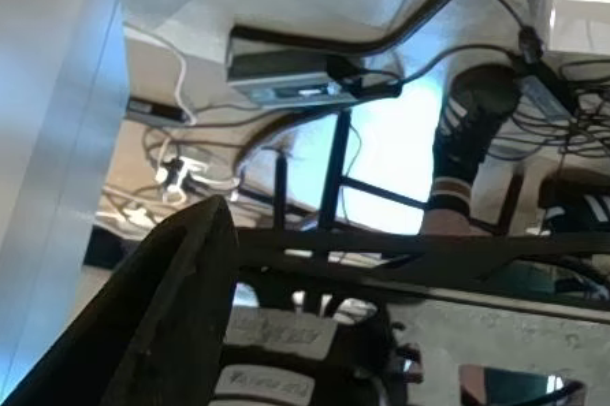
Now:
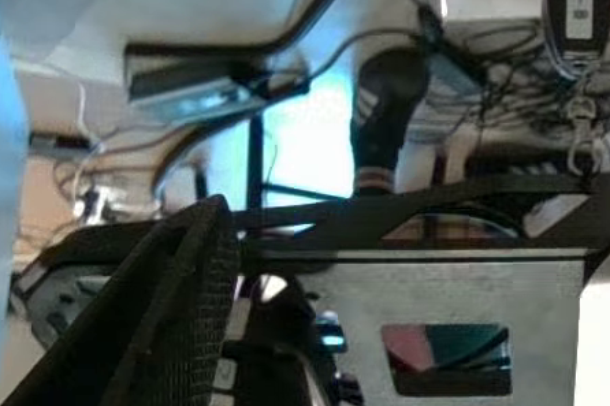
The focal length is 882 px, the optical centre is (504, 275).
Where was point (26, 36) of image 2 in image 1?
[140, 6]
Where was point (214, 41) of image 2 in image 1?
[316, 34]
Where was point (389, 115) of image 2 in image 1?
[475, 128]
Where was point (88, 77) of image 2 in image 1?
[191, 52]
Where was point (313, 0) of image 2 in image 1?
[419, 8]
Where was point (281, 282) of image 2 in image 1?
[370, 308]
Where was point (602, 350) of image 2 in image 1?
out of view
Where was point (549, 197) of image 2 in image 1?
out of view
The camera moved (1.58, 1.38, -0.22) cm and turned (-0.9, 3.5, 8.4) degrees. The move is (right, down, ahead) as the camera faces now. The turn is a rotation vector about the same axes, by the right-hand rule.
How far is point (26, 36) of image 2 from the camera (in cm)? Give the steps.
Match in image 1: (140, 6)
Lens distortion: small
With the camera's turn undone = (140, 6) rotated by (0.9, -3.5, -8.4) degrees = (35, 45)
Parallax in x = 35 - 26 = 9 px, too small to triangulate
Depth ~ 134.2 cm
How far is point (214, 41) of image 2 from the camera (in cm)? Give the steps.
Match in image 1: (316, 34)
Lens distortion: small
With the camera's turn undone = (316, 34) rotated by (0.9, -3.5, -8.4) degrees = (223, 50)
Parallax in x = 223 - 214 = 9 px, too small to triangulate
Depth ~ 136.7 cm
